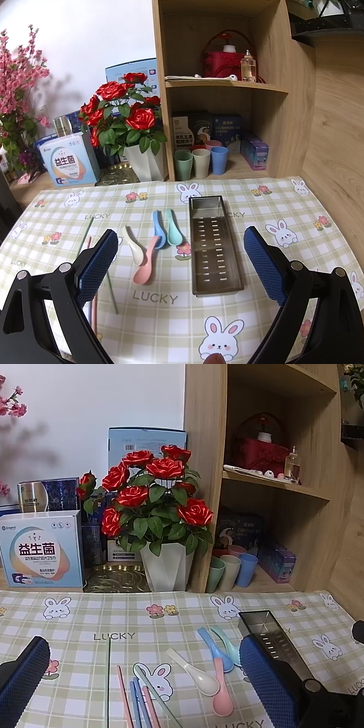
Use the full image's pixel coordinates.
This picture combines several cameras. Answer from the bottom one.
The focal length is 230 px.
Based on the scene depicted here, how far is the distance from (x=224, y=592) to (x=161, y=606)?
0.209 metres

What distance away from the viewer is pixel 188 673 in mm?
406

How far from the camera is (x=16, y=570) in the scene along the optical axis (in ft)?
1.980

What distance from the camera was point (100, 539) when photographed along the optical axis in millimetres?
779

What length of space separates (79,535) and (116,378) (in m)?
0.628

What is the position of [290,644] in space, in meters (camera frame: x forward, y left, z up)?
(0.457, -0.253, -0.212)

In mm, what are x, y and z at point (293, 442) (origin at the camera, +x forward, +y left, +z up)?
(806, -461, 423)

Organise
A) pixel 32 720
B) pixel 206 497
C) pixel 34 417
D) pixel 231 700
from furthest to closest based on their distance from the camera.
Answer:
1. pixel 34 417
2. pixel 206 497
3. pixel 231 700
4. pixel 32 720

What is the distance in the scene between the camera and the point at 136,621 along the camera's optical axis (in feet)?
1.754

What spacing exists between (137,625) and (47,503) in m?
0.490

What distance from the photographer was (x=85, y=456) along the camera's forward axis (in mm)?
796

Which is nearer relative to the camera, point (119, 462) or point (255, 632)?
point (255, 632)

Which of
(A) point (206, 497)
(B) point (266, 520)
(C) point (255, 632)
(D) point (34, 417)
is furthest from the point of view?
(B) point (266, 520)

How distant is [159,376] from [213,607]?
0.849m

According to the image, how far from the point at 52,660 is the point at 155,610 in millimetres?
290

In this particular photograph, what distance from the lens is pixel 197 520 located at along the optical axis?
517 millimetres

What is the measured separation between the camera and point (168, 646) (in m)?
0.470

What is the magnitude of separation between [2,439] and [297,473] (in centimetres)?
112.4

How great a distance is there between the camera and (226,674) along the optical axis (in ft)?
1.352

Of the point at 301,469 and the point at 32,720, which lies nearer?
the point at 32,720

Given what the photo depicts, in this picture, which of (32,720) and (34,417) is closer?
(32,720)

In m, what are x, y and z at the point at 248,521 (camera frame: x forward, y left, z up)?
(0.938, -0.277, 0.104)

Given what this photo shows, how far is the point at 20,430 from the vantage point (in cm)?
68.8
